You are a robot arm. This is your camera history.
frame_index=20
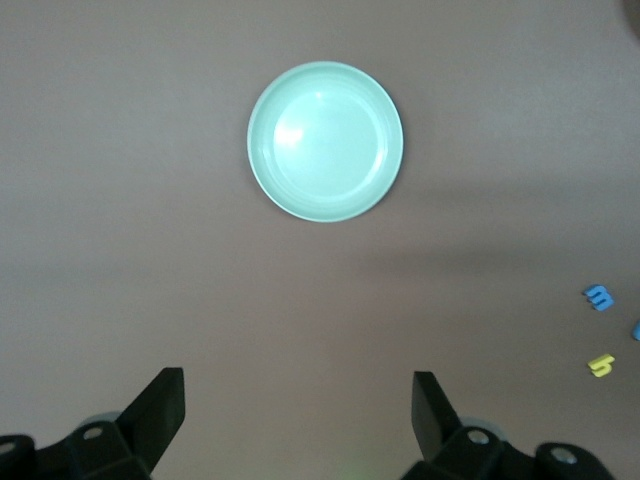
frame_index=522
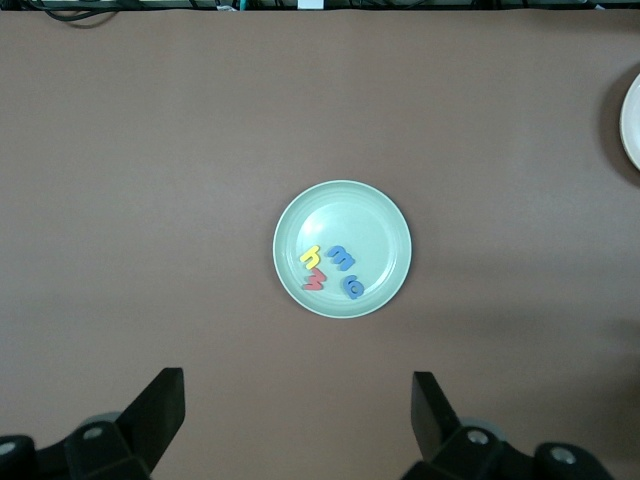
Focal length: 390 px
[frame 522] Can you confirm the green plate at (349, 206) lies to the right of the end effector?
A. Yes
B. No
A

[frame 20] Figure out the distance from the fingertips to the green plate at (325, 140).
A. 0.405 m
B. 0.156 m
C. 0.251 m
A

